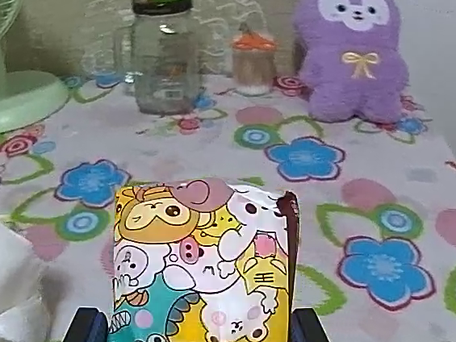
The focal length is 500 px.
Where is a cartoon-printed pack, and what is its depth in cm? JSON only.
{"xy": [205, 253], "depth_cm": 12.3}
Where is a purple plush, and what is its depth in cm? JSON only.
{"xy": [349, 16], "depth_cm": 55.3}
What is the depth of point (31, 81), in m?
0.668
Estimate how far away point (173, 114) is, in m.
0.603
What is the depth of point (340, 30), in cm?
55.2
